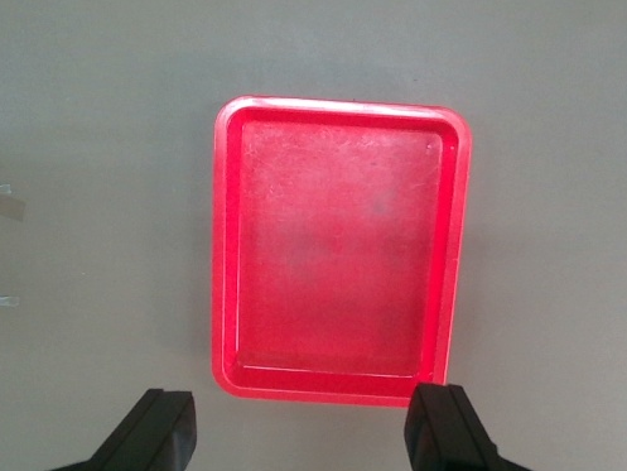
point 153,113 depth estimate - 536 millimetres
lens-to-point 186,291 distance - 570 millimetres
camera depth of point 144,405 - 179 millimetres
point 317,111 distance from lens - 507 millimetres
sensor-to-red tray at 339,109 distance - 504 millimetres
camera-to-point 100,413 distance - 605 millimetres
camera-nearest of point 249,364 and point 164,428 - Point 164,428
